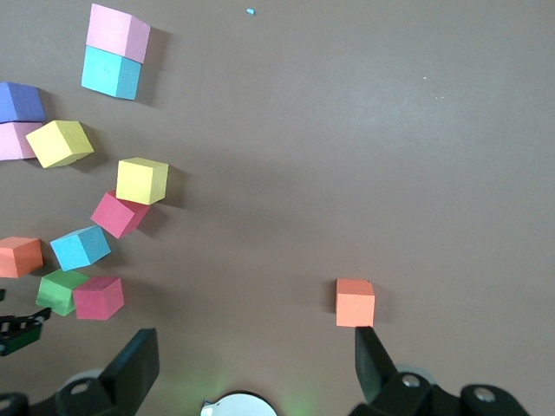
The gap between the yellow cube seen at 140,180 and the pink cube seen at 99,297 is 7 inches.
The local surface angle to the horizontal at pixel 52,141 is 2°.
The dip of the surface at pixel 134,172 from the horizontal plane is 1°.
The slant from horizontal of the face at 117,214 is 0°.
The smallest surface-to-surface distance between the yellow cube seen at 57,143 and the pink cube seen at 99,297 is 8 inches.
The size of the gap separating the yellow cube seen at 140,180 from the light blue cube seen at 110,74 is 4 inches.
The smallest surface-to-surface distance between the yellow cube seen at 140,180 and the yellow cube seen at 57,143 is 3 inches.
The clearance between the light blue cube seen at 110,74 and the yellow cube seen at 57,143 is 3 inches.
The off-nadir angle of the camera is 15°.
